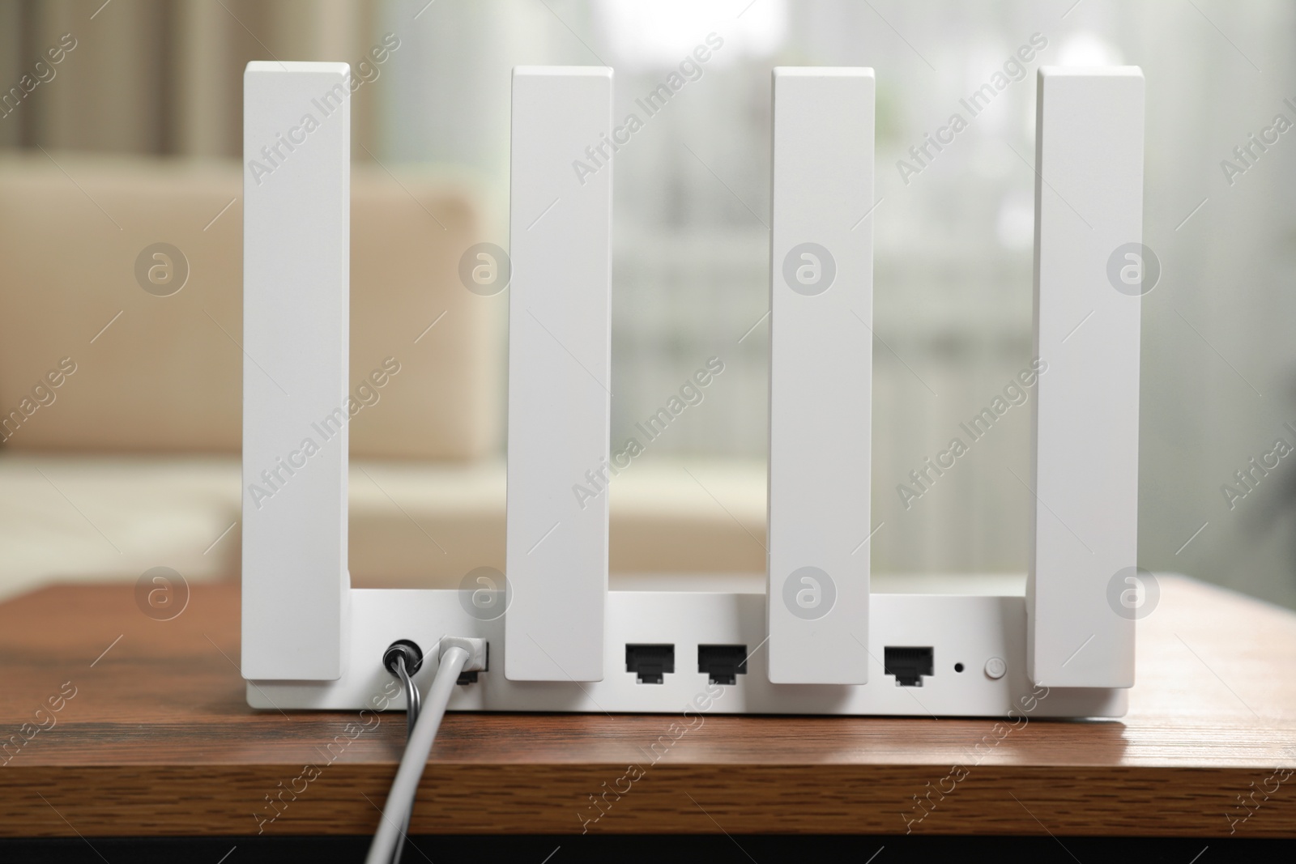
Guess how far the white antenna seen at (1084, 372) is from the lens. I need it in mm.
314 millimeters

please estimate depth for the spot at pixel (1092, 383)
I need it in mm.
314 millimeters

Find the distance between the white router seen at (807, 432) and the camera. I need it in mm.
314 millimeters

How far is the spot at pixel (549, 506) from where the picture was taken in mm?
314 millimeters

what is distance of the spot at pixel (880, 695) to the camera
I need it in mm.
324 millimeters

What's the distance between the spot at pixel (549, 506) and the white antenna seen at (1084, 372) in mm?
138 millimeters

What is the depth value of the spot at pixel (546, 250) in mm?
315 millimeters

